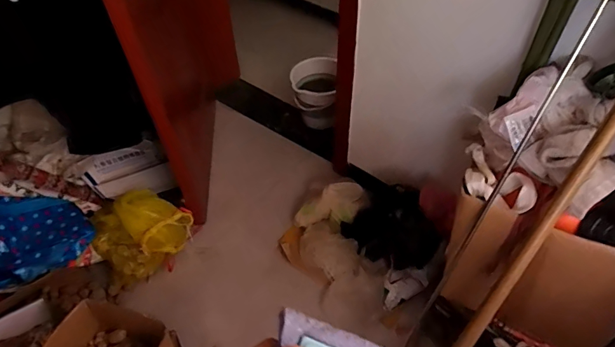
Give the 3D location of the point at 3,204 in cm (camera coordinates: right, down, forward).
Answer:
(-94.0, 9.4, 127.7)

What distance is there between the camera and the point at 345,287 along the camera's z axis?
144.8cm

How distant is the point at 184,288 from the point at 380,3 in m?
1.177

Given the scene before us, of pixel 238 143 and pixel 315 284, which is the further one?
pixel 238 143

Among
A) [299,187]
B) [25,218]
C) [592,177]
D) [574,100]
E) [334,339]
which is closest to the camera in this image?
[334,339]

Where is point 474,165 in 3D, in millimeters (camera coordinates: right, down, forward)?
(388, -19, 954)

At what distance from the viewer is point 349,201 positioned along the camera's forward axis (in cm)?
156.5

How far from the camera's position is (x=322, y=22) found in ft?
6.921

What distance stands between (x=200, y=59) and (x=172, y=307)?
108.5 centimetres

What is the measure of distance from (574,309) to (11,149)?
1736mm

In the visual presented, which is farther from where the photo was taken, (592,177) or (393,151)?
(393,151)

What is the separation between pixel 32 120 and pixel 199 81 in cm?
75.6

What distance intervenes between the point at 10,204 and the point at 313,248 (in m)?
0.991

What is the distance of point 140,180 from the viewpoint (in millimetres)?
1621

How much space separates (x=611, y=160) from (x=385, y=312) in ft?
2.769

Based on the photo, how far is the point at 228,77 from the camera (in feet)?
6.608

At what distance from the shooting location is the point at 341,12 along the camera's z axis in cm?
131.7

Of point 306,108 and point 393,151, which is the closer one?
point 393,151

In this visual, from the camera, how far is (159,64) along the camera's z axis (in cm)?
180.6

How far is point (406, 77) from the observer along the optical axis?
4.494 feet

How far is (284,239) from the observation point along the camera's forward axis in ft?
5.150

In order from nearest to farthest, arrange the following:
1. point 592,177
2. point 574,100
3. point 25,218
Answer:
point 592,177 → point 574,100 → point 25,218

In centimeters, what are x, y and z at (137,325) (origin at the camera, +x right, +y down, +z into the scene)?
(-48.1, 42.8, 116.4)
